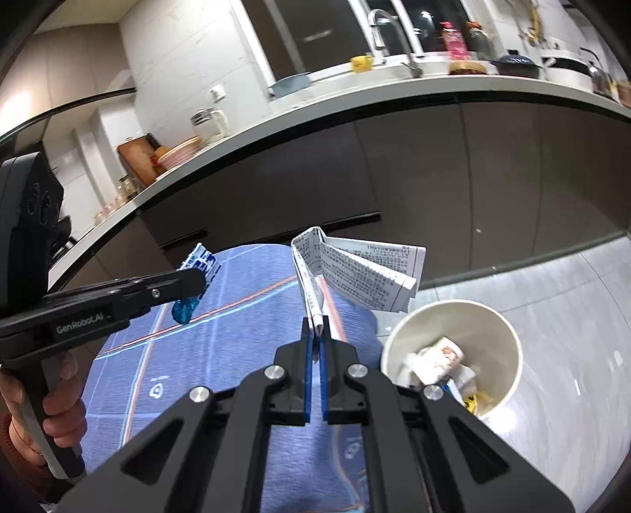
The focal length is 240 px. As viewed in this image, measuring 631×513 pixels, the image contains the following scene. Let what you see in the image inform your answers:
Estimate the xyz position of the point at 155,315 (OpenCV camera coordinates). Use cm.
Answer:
(-32.8, 10.9, 40.8)

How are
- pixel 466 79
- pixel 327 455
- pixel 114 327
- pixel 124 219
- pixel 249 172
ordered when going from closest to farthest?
pixel 114 327 < pixel 327 455 < pixel 466 79 < pixel 249 172 < pixel 124 219

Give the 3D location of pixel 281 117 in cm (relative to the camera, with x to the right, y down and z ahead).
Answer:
(-10.6, -43.7, 63.5)

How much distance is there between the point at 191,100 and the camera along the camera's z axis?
1.085m

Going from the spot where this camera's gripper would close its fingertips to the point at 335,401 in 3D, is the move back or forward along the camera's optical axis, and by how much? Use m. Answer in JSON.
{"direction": "back", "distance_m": 0.060}

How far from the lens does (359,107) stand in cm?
59.1

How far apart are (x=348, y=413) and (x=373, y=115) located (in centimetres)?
73.1

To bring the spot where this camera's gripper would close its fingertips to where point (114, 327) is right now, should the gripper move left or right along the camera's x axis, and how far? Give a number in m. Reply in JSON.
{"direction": "left", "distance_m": 0.103}

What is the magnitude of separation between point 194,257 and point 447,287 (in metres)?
1.017

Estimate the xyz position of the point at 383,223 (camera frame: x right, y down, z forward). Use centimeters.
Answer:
(23.1, -13.5, 81.2)

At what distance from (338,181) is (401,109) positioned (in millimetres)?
309

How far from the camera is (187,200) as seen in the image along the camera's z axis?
0.862 meters

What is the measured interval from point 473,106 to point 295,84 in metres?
0.923

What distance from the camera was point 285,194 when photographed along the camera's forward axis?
2.627ft

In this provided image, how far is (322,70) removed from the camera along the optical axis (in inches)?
40.96

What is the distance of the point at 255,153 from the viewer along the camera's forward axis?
72.3 centimetres

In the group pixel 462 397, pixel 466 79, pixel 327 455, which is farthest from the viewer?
pixel 466 79

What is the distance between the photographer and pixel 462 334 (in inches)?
13.65

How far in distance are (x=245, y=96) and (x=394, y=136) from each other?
37.51 inches

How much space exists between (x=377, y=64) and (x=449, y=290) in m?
1.204

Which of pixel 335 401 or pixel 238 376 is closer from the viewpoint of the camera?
pixel 335 401

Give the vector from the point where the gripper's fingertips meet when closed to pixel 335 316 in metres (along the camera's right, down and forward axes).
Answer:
(0.019, 0.023, 0.136)

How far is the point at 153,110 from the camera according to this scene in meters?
1.118

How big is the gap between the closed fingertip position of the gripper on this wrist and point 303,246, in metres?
0.048

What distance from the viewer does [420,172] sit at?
0.679 metres

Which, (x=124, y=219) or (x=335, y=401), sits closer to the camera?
(x=335, y=401)

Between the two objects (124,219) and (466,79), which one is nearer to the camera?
(466,79)
